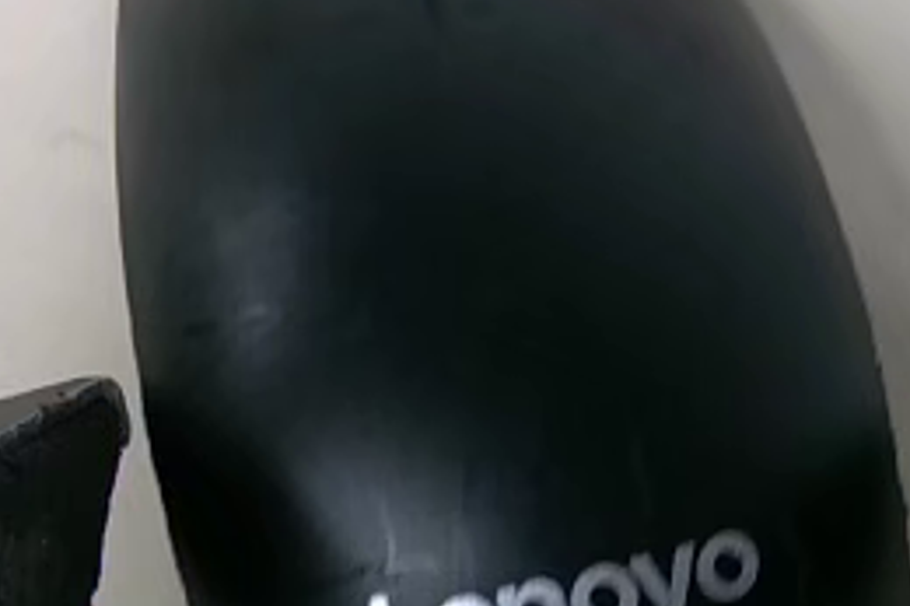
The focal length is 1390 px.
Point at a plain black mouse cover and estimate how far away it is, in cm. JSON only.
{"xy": [519, 422], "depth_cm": 9.5}
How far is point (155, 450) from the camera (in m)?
0.108
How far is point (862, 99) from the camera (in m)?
0.133
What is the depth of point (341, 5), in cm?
11.7
